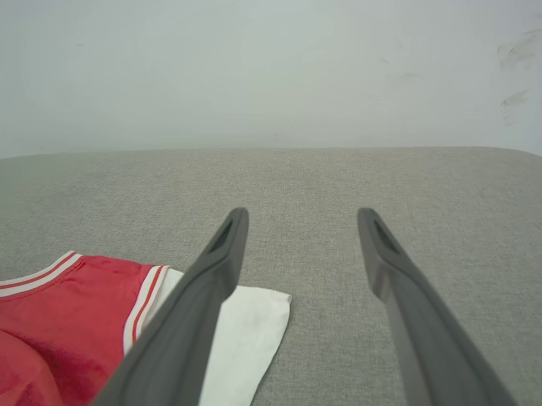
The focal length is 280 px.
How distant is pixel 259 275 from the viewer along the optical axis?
0.253m

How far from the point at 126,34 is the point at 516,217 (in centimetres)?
69.3

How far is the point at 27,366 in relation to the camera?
0.184 meters

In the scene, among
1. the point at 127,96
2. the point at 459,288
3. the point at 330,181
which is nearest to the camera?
the point at 459,288

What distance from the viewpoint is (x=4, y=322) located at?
0.239 meters

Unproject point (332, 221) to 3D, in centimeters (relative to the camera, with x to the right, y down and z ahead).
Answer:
(6.6, 1.9, 29.2)

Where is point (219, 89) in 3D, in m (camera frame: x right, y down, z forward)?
(-0.103, -0.232, 0.571)

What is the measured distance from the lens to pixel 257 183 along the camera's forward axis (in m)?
0.366

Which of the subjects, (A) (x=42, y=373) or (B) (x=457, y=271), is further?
(B) (x=457, y=271)

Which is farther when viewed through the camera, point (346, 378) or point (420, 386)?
point (346, 378)

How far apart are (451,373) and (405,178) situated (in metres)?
0.328

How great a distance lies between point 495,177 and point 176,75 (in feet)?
1.913

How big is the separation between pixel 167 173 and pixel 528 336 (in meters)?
0.440

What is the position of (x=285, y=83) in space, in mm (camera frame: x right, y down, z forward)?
(28, -235, 538)

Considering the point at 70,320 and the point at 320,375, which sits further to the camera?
the point at 70,320

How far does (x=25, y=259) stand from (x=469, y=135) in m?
0.733

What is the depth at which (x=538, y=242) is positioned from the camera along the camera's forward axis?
241 mm

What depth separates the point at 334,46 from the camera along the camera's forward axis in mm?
480

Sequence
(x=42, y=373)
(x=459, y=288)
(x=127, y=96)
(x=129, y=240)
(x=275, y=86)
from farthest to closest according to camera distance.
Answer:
(x=127, y=96) → (x=275, y=86) → (x=129, y=240) → (x=459, y=288) → (x=42, y=373)

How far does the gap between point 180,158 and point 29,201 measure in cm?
21.0

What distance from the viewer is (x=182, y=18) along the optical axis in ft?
1.647

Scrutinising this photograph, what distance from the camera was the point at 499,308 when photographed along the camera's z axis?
0.659ft

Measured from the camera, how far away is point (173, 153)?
1.608 feet
